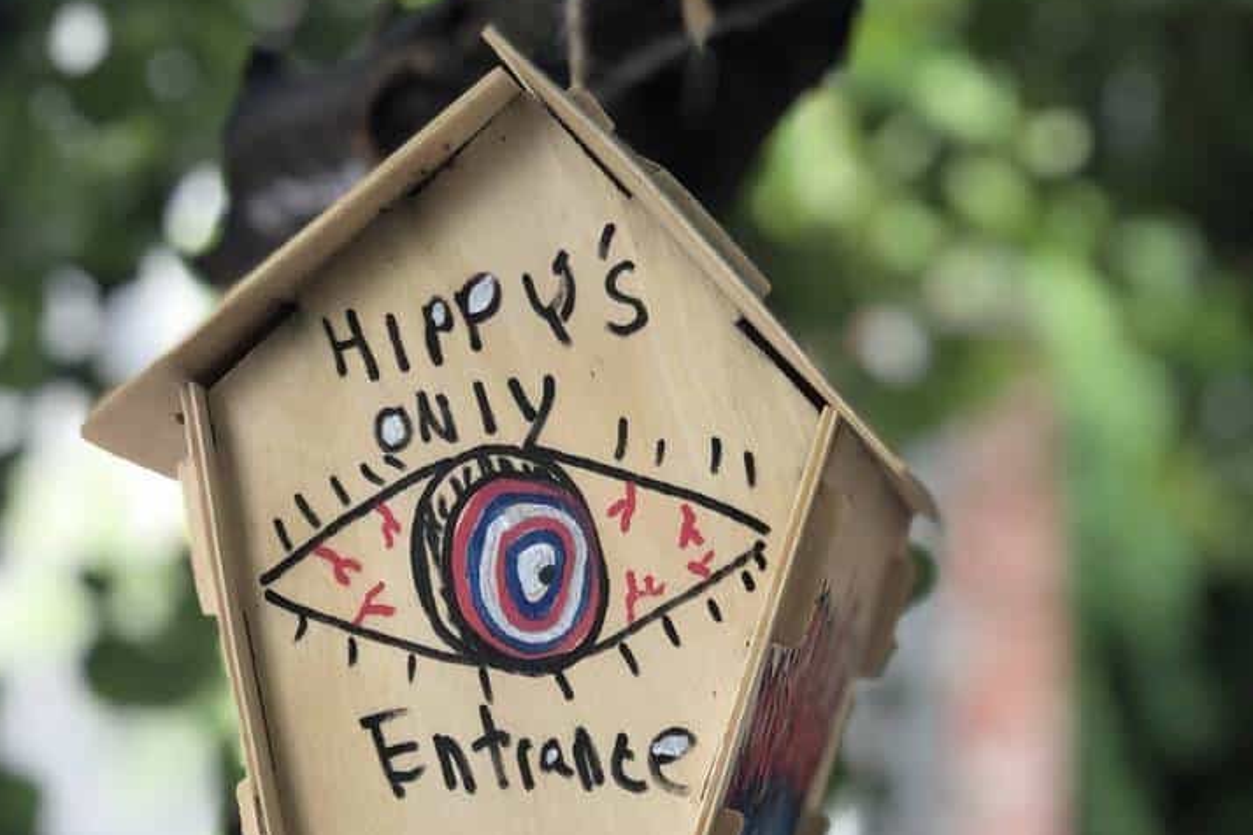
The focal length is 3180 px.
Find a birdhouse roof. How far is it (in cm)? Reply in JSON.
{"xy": [406, 174], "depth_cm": 59.3}
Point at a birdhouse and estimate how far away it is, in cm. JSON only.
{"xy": [525, 599], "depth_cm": 59.9}
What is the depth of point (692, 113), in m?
0.712
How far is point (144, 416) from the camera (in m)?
0.631
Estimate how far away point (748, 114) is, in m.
0.723
